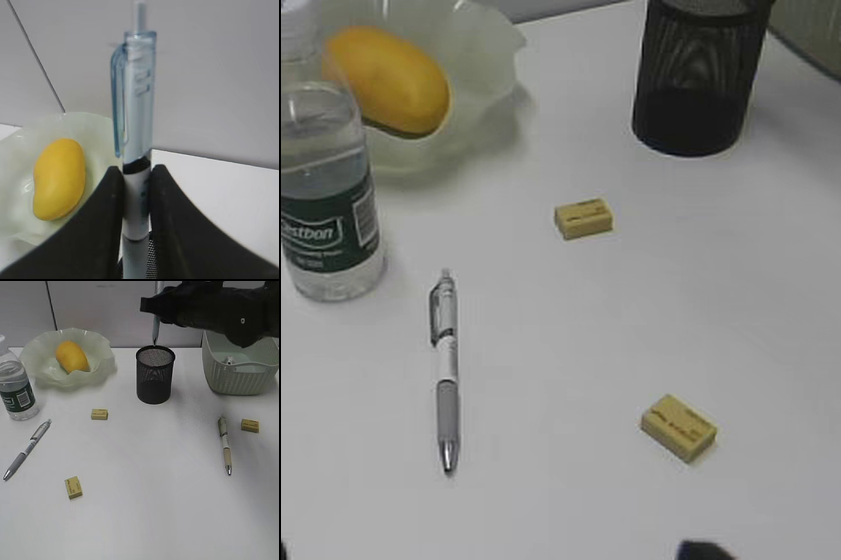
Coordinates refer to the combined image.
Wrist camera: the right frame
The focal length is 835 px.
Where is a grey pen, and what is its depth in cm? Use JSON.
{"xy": [445, 368], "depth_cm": 45.9}
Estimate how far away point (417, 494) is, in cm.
41.5
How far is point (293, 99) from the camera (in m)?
0.417
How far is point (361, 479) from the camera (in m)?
0.423
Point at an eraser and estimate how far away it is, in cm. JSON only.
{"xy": [678, 426], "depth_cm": 42.3}
